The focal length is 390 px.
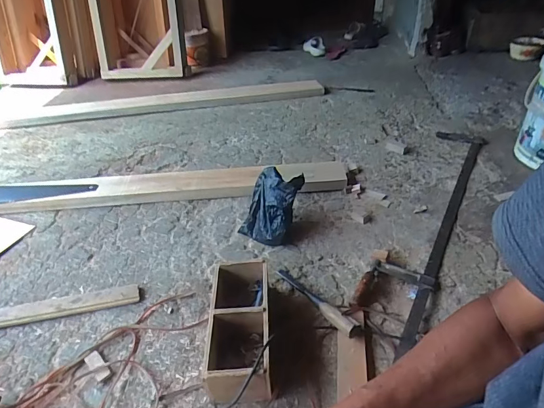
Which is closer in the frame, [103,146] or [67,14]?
[103,146]

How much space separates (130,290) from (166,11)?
173.5cm

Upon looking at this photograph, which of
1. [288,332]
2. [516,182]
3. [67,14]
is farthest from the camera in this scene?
[67,14]

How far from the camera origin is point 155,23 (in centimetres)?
222.9

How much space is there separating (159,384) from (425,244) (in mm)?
772

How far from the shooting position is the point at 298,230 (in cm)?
118.7

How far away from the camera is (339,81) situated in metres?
2.120

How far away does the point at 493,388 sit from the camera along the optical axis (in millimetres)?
341

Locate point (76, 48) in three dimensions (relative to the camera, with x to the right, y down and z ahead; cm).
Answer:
(-106.3, -84.2, 213.7)

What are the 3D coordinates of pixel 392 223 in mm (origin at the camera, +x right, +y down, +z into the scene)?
(363, 58, 1188)

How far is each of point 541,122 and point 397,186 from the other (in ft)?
1.656

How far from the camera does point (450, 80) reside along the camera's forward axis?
83.22 inches

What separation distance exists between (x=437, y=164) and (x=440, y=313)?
69.0 centimetres

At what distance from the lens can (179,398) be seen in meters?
0.798

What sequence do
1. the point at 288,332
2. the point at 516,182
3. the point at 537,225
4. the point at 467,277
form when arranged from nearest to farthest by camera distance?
the point at 537,225, the point at 288,332, the point at 467,277, the point at 516,182

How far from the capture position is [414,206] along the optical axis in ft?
4.064

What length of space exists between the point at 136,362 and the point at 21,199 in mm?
770

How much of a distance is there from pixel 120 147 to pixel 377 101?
1.201m

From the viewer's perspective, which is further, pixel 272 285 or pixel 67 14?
pixel 67 14

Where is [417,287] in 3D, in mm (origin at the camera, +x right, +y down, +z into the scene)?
(362, 207, 976)

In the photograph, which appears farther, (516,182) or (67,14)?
(67,14)

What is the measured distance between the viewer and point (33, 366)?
2.874 ft

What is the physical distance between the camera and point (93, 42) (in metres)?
2.158
